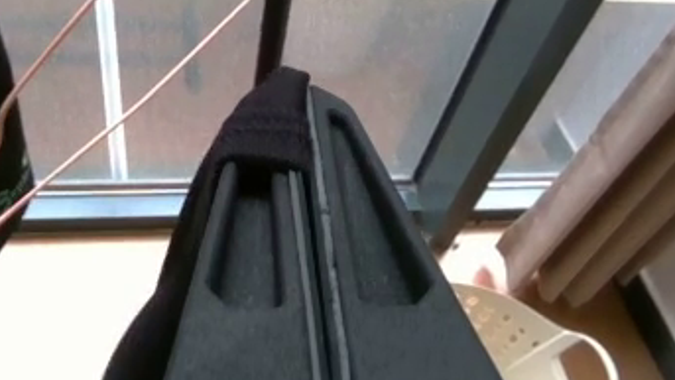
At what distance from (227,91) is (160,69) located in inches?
6.37

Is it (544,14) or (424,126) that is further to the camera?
(424,126)

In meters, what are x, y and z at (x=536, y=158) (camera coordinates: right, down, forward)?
(0.432, -0.075, 1.486)

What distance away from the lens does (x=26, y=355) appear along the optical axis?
3.957ft

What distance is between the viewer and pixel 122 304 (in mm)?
1318

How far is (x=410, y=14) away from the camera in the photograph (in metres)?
1.213

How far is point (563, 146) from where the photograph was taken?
1.466 metres

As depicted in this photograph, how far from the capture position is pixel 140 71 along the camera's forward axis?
1.211 m

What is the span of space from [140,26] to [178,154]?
0.393 m

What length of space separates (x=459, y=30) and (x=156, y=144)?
27.03 inches

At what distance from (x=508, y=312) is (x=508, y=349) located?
0.063 meters

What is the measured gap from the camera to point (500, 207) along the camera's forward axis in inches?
58.59

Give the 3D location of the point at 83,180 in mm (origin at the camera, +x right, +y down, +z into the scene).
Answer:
(-574, -22, 1396)

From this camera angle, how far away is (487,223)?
1.538 metres

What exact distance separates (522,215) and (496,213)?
0.312 ft

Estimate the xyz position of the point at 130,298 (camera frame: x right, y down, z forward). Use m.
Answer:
(-0.436, 0.228, 1.332)

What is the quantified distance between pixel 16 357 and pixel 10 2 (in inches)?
26.59

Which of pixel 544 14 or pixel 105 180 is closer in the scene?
pixel 544 14

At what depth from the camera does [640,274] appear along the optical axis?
149.3 cm

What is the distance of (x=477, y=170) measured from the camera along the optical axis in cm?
130.9
